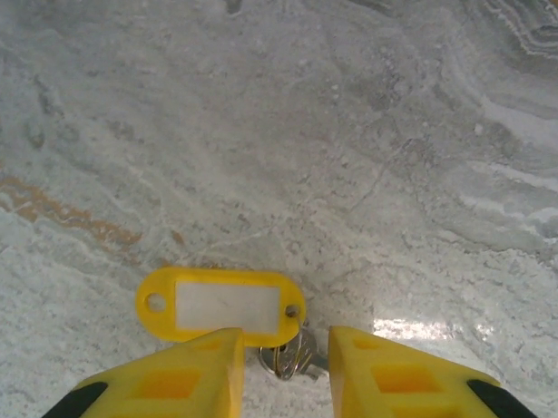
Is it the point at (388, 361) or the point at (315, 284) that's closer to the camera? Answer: the point at (388, 361)
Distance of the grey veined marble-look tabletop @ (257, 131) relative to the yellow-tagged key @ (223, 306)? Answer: It's about 51 mm.
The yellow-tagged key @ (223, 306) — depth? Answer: Close to 103 mm.
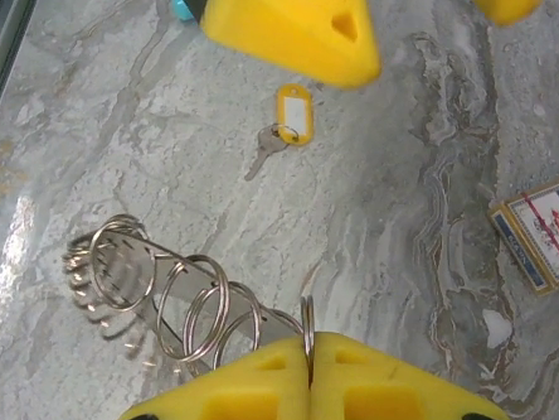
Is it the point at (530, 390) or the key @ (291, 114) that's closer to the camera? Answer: the point at (530, 390)
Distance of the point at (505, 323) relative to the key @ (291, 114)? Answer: It's about 180 mm.
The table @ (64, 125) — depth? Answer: Close to 283 mm.
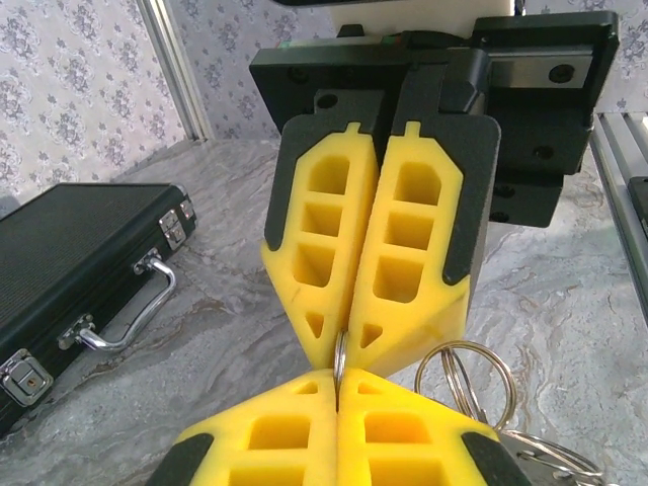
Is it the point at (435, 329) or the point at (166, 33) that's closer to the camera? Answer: the point at (435, 329)
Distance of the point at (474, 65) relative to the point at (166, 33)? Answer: It's about 807 mm.
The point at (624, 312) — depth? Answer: Close to 297 mm.
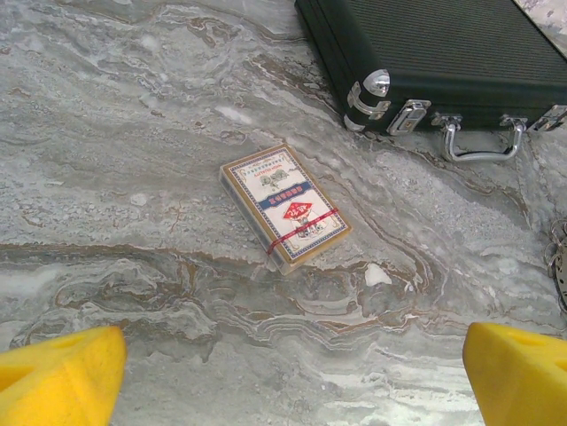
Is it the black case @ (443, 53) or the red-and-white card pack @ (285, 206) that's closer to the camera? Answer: the red-and-white card pack
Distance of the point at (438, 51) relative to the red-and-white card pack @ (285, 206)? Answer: It's about 219 mm.
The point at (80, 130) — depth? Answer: Close to 255 mm.
